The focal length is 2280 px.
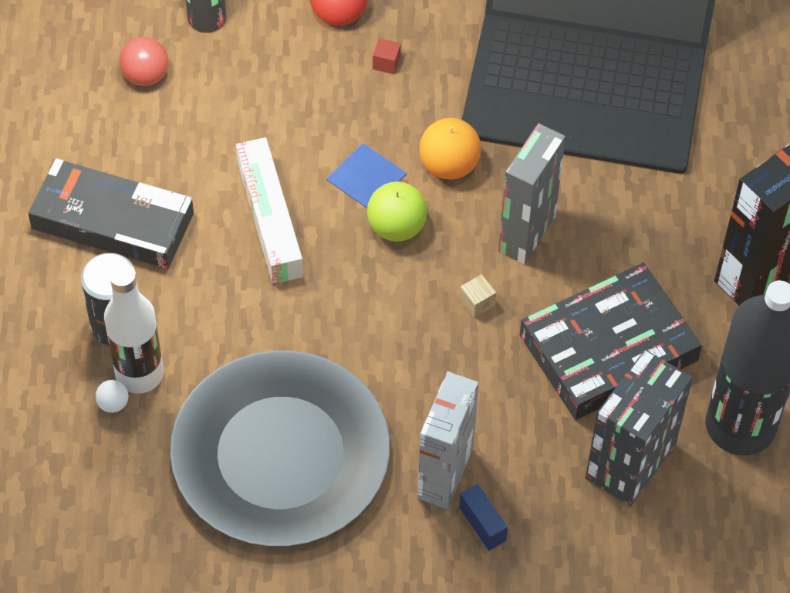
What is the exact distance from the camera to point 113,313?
2679mm

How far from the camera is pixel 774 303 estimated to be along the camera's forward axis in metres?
2.526

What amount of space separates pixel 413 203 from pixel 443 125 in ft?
0.401

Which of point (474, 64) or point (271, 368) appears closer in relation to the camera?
point (271, 368)

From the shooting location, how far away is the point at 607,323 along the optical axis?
2.823 m

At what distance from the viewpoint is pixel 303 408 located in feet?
9.181

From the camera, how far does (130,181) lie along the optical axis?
9.604ft

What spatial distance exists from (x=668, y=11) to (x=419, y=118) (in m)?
0.364

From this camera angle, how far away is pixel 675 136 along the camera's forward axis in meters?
3.003

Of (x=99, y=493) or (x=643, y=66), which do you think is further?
(x=643, y=66)

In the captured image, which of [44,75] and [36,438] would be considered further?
[44,75]

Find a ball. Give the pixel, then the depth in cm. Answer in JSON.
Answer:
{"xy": [143, 61], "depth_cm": 300.0}

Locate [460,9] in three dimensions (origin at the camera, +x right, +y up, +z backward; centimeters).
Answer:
(9.0, 39.2, -312.3)

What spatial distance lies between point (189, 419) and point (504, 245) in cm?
46.2

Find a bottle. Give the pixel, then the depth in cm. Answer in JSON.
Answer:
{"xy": [753, 374], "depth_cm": 260.9}

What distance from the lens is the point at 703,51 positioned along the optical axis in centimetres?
307.6

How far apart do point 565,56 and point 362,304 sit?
0.467m

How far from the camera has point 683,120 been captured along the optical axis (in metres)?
3.016

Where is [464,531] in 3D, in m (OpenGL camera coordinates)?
(0.083, -0.280, -2.719)
